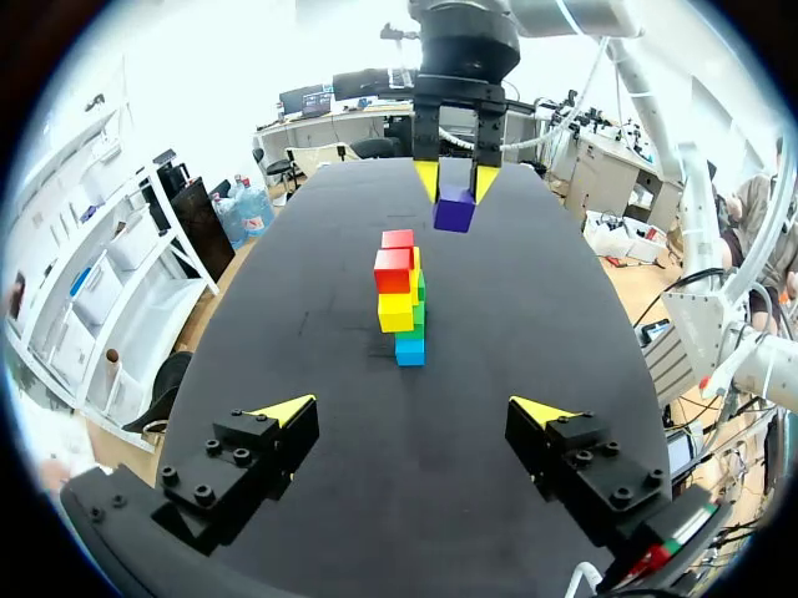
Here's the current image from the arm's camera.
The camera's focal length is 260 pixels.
width of the red cube seen at 392,264 in scene: 1.2 inches
the yellow cube seen at 394,308 breadth: 1.2 inches
the blue cube seen at 408,348 camera range: 10.7 inches
required jaw opening for the purple cube seen at 455,204: 1.2 inches
estimated depth of the yellow cube seen at 394,308: 9.1 inches
